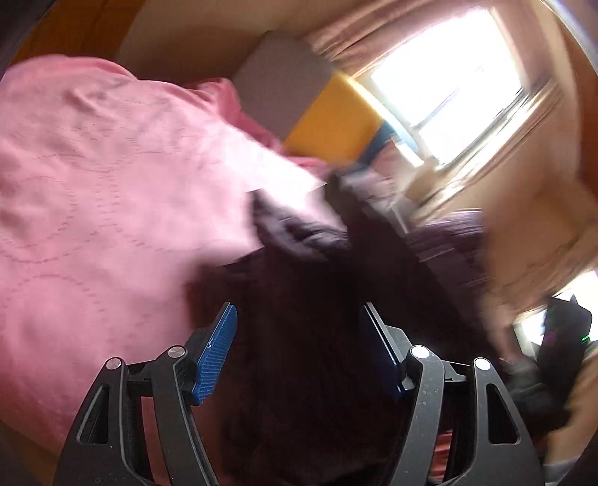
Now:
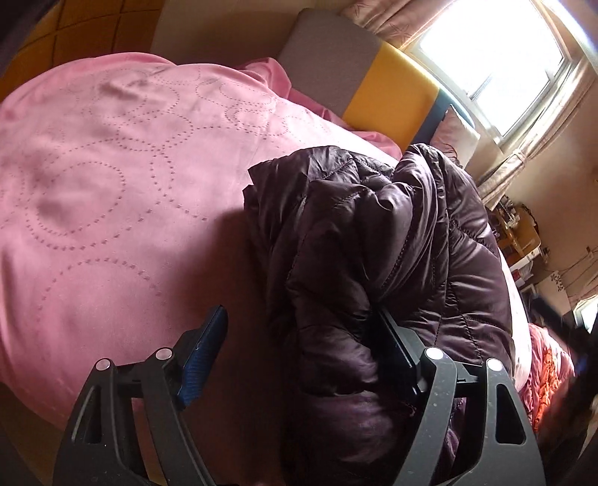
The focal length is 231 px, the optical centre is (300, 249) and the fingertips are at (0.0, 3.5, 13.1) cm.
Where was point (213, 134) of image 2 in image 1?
[156, 159]
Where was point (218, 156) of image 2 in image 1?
[157, 183]
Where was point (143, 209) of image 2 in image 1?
[89, 231]
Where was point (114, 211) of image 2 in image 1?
[64, 229]
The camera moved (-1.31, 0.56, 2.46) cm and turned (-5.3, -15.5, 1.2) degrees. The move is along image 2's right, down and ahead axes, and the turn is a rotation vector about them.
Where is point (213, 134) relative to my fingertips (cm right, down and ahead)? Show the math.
Same point in image 1: (156, 159)
Lens distortion: too large to triangulate
Depth by eye ≈ 24.5 cm
Right of the camera ≈ -10.7 cm
Down from the camera ≈ -14.1 cm
Offset = (right, down, depth) - fingertips = (-10.7, -14.1, 24.5) - (0.0, 3.5, 13.1) = (-10.7, -17.6, 11.4) cm
Between the fingers? no
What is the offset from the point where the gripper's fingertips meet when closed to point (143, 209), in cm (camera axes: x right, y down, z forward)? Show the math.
Same point in image 1: (89, 231)
Lens distortion: too large to triangulate
Depth by eye ≈ 15.2 cm
Right of the camera ≈ -12.6 cm
Down from the camera ≈ -3.1 cm
Offset = (right, down, depth) - fingertips = (-12.6, -3.1, 15.2) - (0.0, 3.5, 13.1) = (-12.6, -6.6, 2.1) cm
Between the fingers? no
